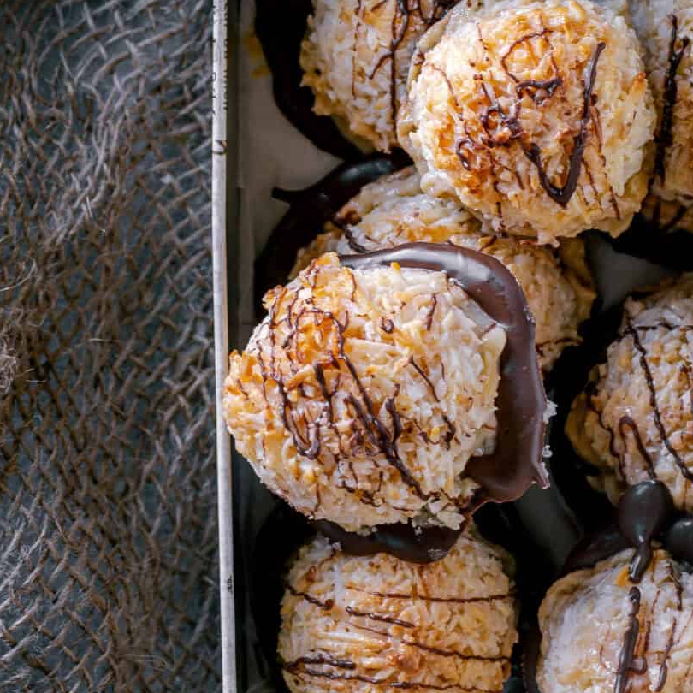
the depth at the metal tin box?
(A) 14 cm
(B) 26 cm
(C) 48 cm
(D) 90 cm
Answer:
C
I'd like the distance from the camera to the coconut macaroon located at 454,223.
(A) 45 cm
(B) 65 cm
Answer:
A
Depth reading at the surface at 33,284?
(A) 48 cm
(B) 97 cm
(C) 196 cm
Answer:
A
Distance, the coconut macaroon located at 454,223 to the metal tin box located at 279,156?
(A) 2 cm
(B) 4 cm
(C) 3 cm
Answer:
B
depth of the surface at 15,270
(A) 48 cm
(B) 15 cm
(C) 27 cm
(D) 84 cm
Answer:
A
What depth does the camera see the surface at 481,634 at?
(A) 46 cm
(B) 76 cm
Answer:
A
